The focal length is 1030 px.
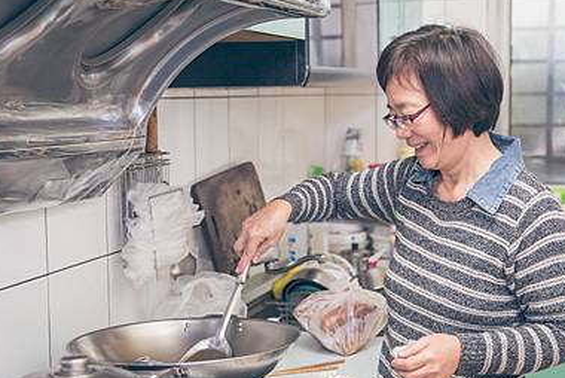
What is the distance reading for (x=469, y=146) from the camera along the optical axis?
183cm

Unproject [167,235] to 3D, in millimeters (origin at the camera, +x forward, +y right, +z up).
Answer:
(2189, -244, -99)

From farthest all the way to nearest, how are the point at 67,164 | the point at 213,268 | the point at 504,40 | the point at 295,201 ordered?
1. the point at 504,40
2. the point at 213,268
3. the point at 295,201
4. the point at 67,164

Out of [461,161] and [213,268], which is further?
[213,268]

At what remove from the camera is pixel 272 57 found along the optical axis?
7.15 ft

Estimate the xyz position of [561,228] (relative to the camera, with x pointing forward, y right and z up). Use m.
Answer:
(1.73, 0.47, -0.07)

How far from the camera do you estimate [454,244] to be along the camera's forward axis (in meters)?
1.80

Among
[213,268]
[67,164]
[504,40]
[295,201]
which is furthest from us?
[504,40]

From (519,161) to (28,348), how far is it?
92 centimetres

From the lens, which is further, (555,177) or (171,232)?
(555,177)

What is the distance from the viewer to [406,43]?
1.80m

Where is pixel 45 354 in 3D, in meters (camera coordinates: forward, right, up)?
(1.86, -0.43, -0.30)

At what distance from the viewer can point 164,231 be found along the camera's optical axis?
2.18 m

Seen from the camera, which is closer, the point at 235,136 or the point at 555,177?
the point at 235,136

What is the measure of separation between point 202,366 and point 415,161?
604mm

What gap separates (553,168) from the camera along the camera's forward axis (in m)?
3.70

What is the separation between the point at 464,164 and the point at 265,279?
44.2 inches

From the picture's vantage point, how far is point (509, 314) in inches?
70.2

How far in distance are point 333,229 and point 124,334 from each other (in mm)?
1435

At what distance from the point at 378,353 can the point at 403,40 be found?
80 cm

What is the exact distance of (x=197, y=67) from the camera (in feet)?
7.21

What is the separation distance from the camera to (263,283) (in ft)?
9.23

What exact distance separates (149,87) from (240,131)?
1057 mm
